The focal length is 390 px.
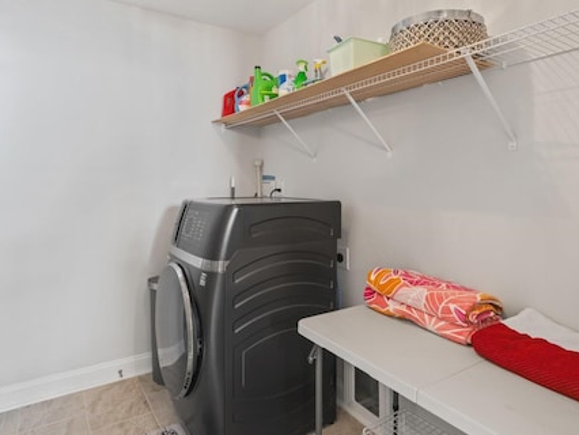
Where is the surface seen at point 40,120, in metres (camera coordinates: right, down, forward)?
(-1.52, -0.60, 2.42)

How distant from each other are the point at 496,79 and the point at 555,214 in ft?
1.80

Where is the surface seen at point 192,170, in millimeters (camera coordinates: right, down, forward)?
(-723, -362, 2940)

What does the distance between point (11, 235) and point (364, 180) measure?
2.09 m

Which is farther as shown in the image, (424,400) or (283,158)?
(283,158)

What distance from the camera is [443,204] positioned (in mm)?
1677

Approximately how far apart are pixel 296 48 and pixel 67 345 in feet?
8.06

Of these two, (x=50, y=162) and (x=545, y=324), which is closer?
(x=545, y=324)

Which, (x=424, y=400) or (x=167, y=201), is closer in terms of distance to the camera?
(x=424, y=400)

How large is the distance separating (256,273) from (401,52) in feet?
3.67

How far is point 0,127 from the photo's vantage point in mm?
2318

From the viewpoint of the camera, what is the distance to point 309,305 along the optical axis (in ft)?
6.61

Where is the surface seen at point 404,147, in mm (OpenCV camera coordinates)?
(560, -344, 1841)

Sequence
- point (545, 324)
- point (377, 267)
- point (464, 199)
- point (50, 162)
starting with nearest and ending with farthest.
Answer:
point (545, 324) → point (464, 199) → point (377, 267) → point (50, 162)

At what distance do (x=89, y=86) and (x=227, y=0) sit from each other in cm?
107

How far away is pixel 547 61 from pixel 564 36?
0.34 ft

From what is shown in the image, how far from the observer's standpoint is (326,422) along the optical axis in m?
2.17

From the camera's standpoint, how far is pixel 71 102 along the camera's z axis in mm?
2497

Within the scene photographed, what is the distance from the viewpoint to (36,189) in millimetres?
2448

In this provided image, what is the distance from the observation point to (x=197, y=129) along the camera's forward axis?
293 cm

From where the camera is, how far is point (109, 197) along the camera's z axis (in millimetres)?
2661

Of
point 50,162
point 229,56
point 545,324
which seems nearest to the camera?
point 545,324

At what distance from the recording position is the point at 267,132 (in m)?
3.03
